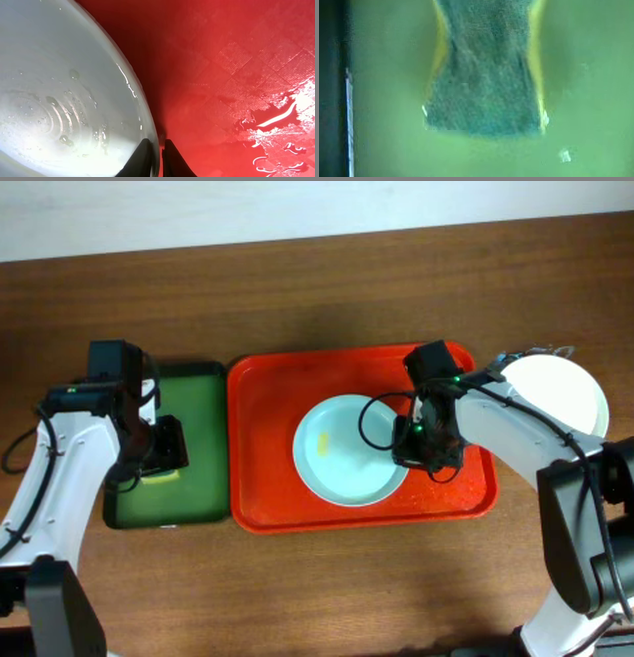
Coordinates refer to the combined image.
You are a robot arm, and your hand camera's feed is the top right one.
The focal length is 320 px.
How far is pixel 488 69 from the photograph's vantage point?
0.14 metres

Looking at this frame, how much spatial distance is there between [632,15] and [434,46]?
3.82 inches

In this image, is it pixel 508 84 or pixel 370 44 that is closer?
pixel 508 84

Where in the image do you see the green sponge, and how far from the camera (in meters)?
(489, 20), 0.130 meters

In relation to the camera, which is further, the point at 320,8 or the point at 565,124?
the point at 565,124

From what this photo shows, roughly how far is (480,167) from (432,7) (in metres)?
0.09

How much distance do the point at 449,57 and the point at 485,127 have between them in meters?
0.03

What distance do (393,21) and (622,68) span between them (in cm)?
11.4

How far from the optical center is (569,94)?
15.9 centimetres

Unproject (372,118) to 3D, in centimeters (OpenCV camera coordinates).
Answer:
(-5.3, 1.6, 17.7)

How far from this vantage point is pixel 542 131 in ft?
0.55

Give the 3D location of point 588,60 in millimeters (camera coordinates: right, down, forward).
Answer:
(56, -14, 152)

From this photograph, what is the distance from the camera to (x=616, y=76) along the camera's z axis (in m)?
0.15

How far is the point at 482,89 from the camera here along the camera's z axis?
0.14 meters

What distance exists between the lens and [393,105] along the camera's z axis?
0.17 meters

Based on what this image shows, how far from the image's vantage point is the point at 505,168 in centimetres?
17.7

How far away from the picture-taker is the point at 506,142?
171 mm
